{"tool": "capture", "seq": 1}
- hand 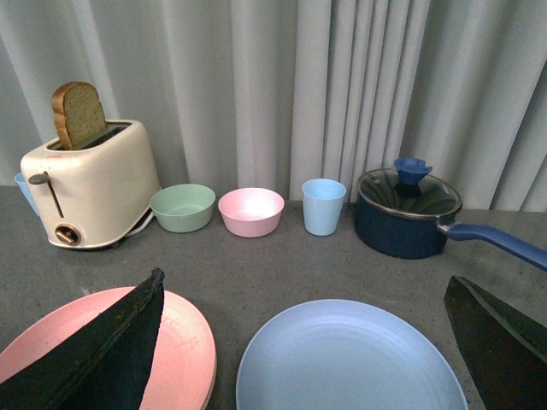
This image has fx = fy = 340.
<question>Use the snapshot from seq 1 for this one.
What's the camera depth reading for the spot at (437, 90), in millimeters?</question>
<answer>601</answer>
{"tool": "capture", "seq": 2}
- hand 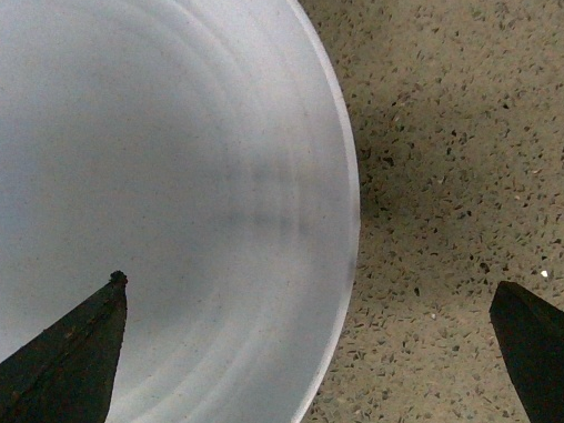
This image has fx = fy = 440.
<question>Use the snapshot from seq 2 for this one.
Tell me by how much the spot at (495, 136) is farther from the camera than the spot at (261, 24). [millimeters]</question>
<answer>25</answer>
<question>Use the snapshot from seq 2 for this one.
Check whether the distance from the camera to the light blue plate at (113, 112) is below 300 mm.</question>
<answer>yes</answer>
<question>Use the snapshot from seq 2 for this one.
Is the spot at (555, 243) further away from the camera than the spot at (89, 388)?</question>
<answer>yes</answer>
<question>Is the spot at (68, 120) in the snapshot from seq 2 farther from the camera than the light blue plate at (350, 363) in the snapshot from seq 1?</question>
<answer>no</answer>
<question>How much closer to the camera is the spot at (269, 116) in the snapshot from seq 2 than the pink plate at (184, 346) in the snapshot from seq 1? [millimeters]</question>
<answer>247</answer>
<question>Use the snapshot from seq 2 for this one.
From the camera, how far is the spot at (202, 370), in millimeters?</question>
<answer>143</answer>
